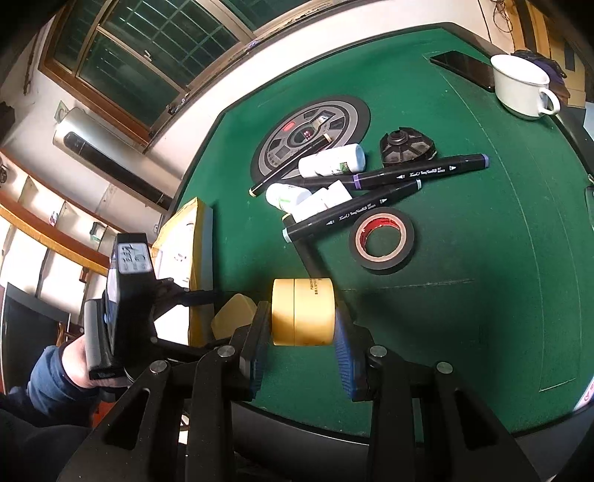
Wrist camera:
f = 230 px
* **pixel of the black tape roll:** x=382, y=240
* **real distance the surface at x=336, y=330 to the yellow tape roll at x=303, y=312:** 0.7 inches.
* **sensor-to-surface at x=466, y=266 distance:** 5.7 inches.
